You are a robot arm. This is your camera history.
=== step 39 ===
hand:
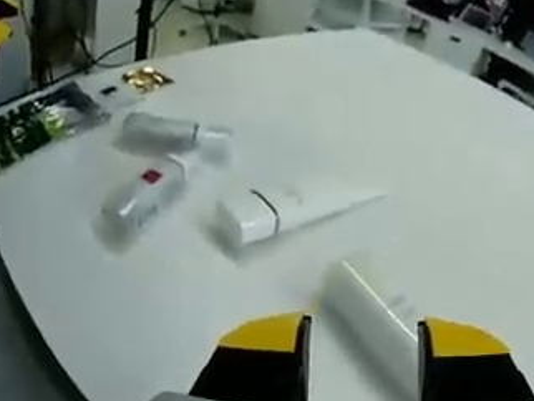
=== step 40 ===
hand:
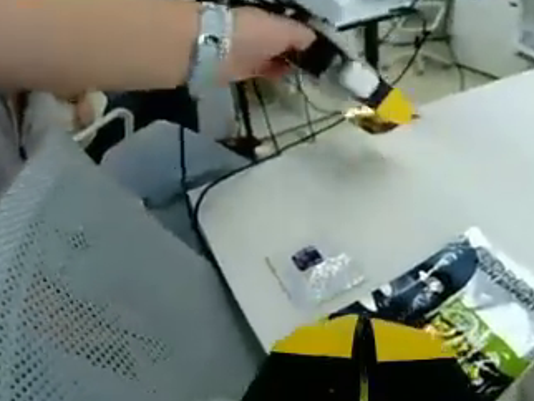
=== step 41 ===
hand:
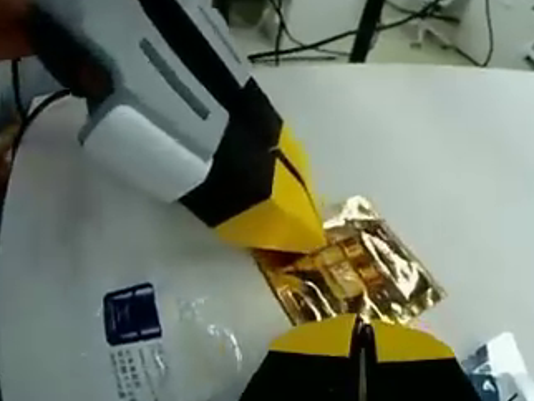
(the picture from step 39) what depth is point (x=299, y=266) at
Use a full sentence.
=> Relative to the camera, point (x=299, y=266) sits at a depth of 28.3 cm.
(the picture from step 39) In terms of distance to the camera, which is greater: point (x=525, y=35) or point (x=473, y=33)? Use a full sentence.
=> Of point (x=525, y=35) and point (x=473, y=33), the one sitting further away is point (x=525, y=35).
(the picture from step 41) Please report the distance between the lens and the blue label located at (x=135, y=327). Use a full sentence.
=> The camera sees the blue label located at (x=135, y=327) at a depth of 11.6 cm.
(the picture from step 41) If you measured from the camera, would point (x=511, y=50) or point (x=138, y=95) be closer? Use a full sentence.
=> Of point (x=511, y=50) and point (x=138, y=95), nearest the camera position is point (x=138, y=95).
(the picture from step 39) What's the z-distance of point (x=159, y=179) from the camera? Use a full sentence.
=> The scene depth at point (x=159, y=179) is 28.6 cm.
